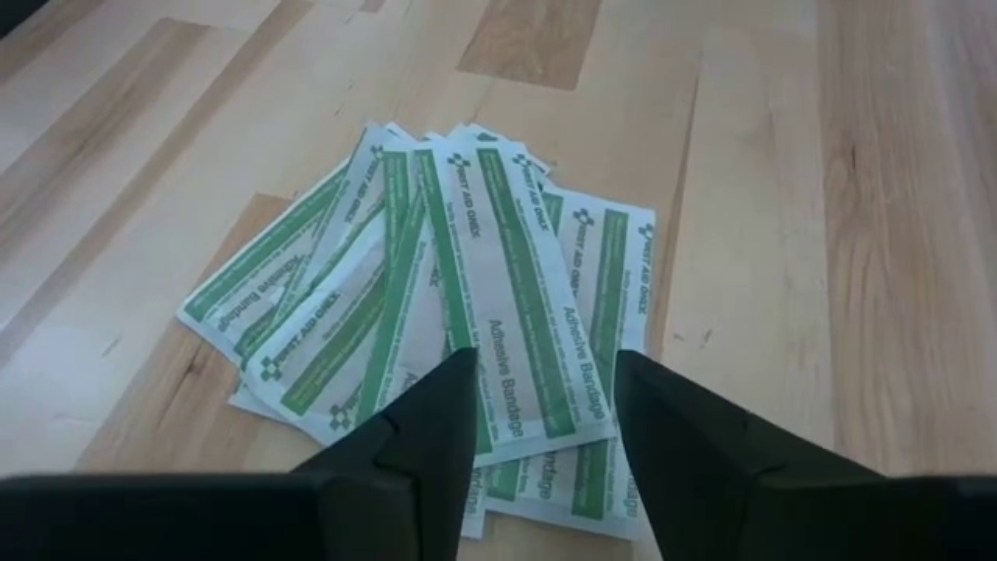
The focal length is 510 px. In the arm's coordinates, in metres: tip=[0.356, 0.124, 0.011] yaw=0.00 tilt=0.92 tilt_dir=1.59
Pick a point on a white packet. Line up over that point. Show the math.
White packet: pixel (510, 314)
Spot straight below the gripper: (543, 399)
Offset right in the image ≈ -0.008 m
Offset up in the image ≈ 0.023 m
Image right, in the arm's axes = (cos(yaw), sin(yaw)) = (cos(0.00), sin(0.00)) = (1.000, 0.000)
Image up, in the arm's axes = (-sin(yaw), cos(yaw)) = (0.000, 1.000)
Move = offset right × image right + offset up × image up = -0.008 × (1.000, 0.000) + 0.023 × (0.000, 1.000) = (-0.008, 0.023) m
Target = tip + move = (0.356, 0.124) + (-0.008, 0.023) = (0.348, 0.147) m
Length of the move = √((-0.008)² + 0.023²) = 0.024 m
Lined up already (within 0.02 m)? 0.024 ≥ 0.02, so no
